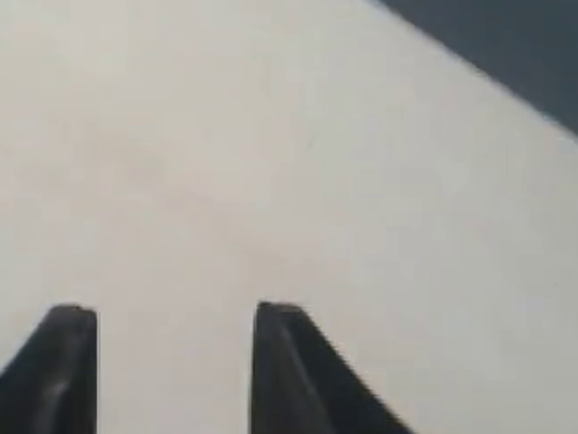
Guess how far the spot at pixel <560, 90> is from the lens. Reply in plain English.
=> The camera's distance to the spot at pixel <560, 90> comes out to 72.6 cm.
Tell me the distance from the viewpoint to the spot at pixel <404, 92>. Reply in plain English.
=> Relative to the camera, the spot at pixel <404, 92> sits at a depth of 42.5 cm.
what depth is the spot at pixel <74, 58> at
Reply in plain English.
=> The depth of the spot at pixel <74, 58> is 36.6 cm.
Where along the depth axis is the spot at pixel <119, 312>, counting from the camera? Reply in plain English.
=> The z-distance from the camera to the spot at pixel <119, 312> is 31.5 cm.
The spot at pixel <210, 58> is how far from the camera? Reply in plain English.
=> The z-distance from the camera to the spot at pixel <210, 58> is 39.3 cm.
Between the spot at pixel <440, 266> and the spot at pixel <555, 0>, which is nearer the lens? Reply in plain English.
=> Of the spot at pixel <555, 0> and the spot at pixel <440, 266>, the one in front from the camera's view is the spot at pixel <440, 266>.
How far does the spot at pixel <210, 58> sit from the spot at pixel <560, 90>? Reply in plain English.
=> The distance separating the spot at pixel <560, 90> and the spot at pixel <210, 58> is roughly 41.6 cm.
